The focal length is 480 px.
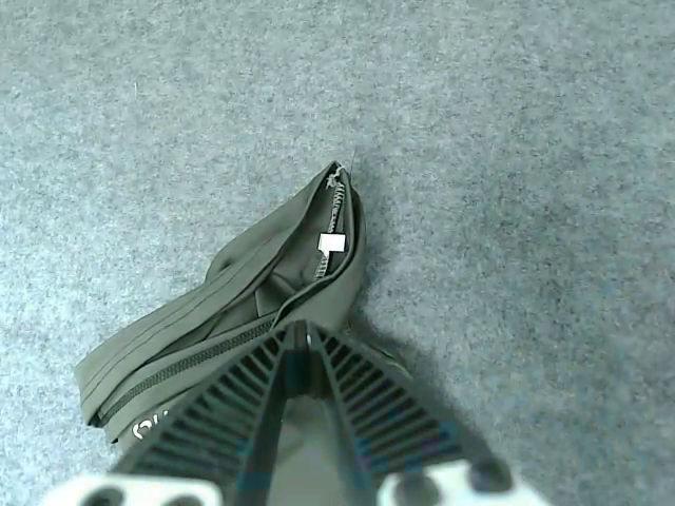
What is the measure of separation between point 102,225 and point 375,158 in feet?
0.699

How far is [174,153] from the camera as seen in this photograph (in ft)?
1.210

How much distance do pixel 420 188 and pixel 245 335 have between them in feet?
0.512

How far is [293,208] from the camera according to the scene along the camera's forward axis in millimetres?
322

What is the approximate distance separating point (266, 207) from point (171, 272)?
3.31 inches

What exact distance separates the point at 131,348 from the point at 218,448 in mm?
245

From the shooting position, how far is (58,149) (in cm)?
38.5

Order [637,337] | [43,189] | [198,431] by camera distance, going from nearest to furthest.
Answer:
1. [198,431]
2. [637,337]
3. [43,189]

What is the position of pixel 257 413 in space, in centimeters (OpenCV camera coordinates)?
(-1.5, 3.1, 9.4)

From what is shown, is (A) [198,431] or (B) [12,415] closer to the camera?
(A) [198,431]

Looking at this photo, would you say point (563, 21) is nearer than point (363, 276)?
No

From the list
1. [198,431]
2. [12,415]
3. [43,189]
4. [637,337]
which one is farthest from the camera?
[43,189]

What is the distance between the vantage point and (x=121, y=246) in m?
0.359

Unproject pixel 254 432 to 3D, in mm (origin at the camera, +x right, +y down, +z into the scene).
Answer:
(-15, 33, 88)

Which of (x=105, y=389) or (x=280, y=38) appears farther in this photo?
(x=280, y=38)

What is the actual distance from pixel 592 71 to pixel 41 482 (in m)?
0.479

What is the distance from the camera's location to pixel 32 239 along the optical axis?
0.371 meters

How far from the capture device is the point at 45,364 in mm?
347

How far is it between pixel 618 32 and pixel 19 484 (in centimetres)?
53.0

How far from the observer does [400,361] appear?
30.7 centimetres

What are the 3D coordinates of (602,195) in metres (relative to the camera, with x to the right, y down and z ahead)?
(0.176, -0.038, 0.315)

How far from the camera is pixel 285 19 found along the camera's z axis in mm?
379

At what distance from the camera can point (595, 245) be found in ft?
1.013
